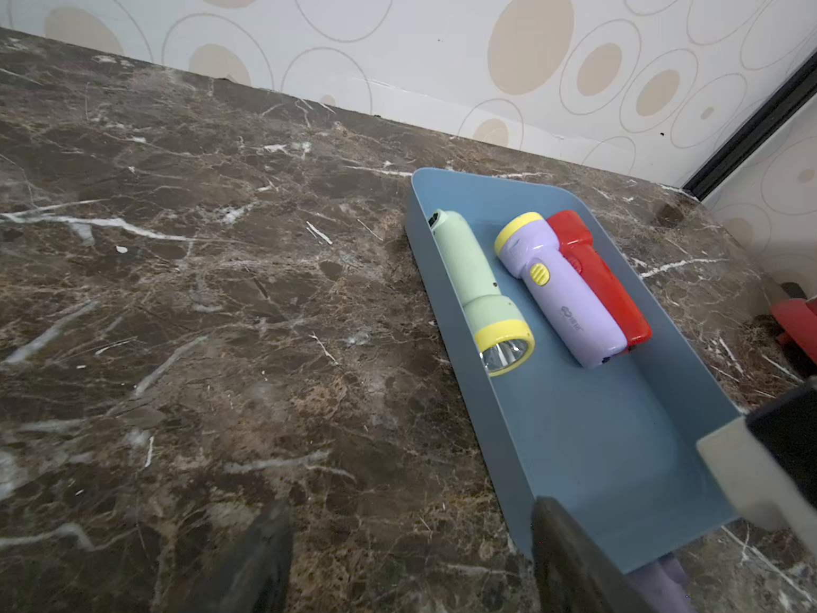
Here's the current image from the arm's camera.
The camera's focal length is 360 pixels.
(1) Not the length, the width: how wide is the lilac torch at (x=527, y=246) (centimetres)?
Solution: 3.7
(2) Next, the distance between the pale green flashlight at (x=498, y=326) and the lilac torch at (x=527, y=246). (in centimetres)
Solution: 10.3
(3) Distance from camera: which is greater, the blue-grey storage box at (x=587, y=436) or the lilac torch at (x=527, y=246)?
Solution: lilac torch
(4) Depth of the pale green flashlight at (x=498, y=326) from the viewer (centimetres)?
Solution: 20.9
